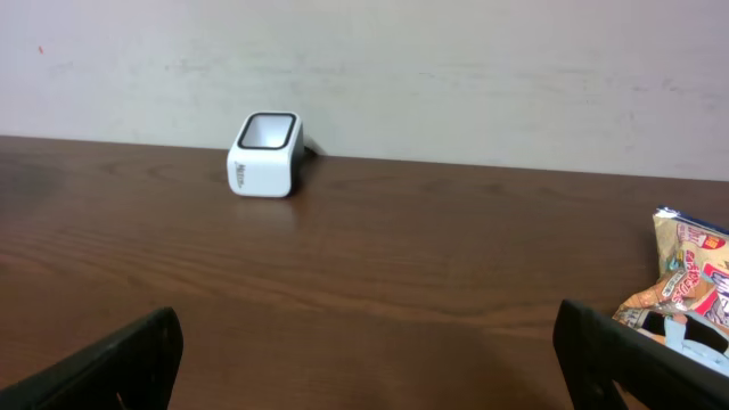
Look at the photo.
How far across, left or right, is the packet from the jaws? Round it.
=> 23 centimeters right.
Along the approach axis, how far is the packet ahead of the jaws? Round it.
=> Approximately 14 centimeters.
